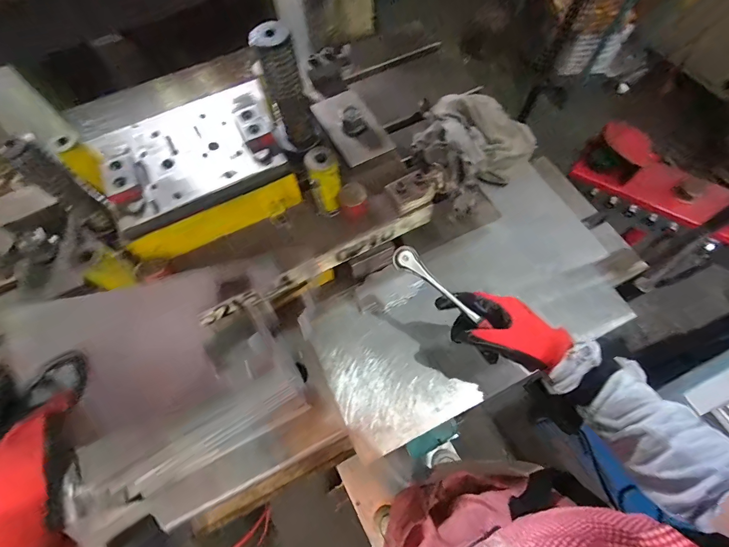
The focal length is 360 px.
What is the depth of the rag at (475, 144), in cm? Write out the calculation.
Opposite edges: (432, 105), (528, 159)
True size ≈ 21.7 cm
Apparent size = √((528 − 432)² + (159 − 105)²) = 110 px
Distance = focal length × true size ÷ apparent size = 360 × 21.7 ÷ 110 = 71.0 cm
